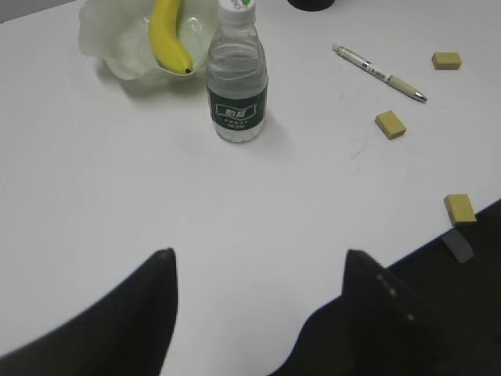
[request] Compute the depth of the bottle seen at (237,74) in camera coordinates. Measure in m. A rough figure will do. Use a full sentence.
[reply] In this image, the depth of the bottle seen at (237,74) is roughly 0.36 m.
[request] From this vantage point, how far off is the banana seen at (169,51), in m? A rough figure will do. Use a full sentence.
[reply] The z-distance from the camera to the banana seen at (169,51) is 0.47 m.
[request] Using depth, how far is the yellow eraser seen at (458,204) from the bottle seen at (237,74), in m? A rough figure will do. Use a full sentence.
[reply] The distance separating the yellow eraser seen at (458,204) and the bottle seen at (237,74) is roughly 0.26 m.
